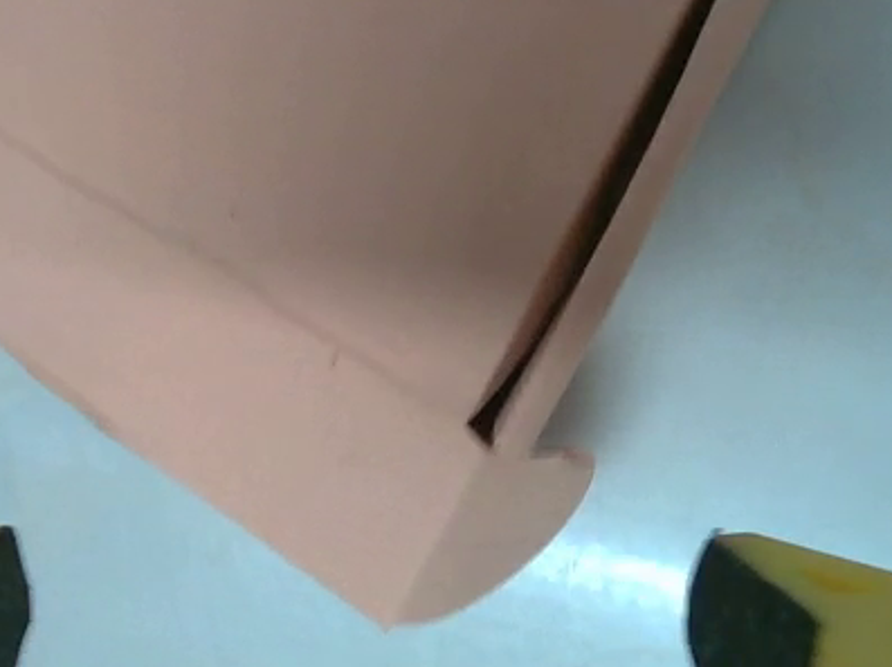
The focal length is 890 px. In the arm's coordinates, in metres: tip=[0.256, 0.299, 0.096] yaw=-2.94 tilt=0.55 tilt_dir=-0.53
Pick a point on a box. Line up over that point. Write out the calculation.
Box: pixel (293, 57)
Spot straight below the gripper: (475, 454)
Offset right in the image ≈ -0.030 m
Offset up in the image ≈ 0.059 m
Image right, in the arm's axes = (cos(yaw), sin(yaw)) = (cos(-2.94), sin(-2.94)) = (-0.980, -0.200)
Image up, in the arm's axes = (-sin(yaw), cos(yaw)) = (0.200, -0.980)
Move = offset right × image right + offset up × image up = -0.030 × (-0.980, -0.200) + 0.059 × (0.200, -0.980) = (0.041, -0.052) m
Goal = tip + move = (0.256, 0.299) + (0.041, -0.052) = (0.297, 0.247) m
Distance to move = √(0.041² + (-0.052)²) = 0.066 m
Lined up to begin with (within 0.02 m)? 0.066 ≥ 0.02, so no
